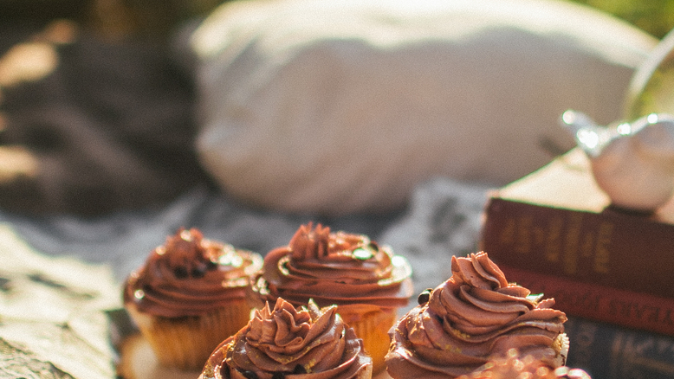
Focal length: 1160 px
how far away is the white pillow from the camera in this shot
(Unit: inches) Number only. 29.7
